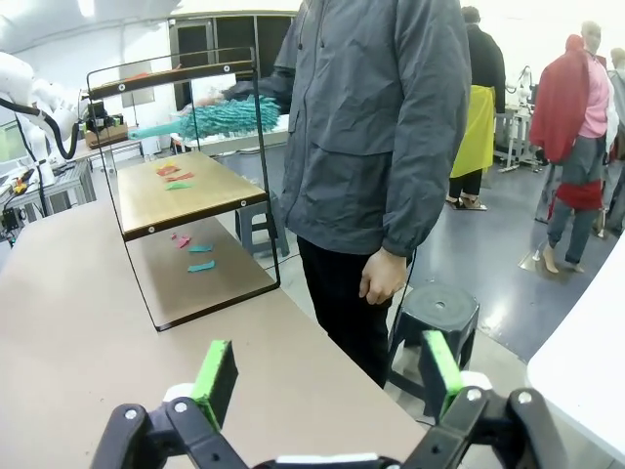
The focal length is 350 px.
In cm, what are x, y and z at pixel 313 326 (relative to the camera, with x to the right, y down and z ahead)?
(0.2, 11.6, 48.3)

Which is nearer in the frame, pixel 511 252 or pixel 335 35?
pixel 335 35

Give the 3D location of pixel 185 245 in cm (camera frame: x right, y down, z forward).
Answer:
(-27.2, 0.4, 71.5)

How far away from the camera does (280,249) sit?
8.072 feet

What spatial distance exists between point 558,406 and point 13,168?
3628mm

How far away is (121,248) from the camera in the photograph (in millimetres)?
717

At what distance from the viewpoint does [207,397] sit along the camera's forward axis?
10.3cm

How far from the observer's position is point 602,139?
1.499m

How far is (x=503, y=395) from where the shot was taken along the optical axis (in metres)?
1.246

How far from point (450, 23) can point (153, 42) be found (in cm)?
696.5

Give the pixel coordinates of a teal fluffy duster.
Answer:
[229,116]

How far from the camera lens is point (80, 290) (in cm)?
57.5

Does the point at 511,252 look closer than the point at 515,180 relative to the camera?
Yes

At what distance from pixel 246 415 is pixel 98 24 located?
711.2 cm

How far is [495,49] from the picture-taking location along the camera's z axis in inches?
90.14

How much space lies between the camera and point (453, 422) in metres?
0.081

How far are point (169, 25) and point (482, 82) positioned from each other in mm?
5947

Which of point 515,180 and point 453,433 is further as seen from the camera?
point 515,180

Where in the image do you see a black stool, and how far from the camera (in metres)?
(435, 313), 1.198 metres
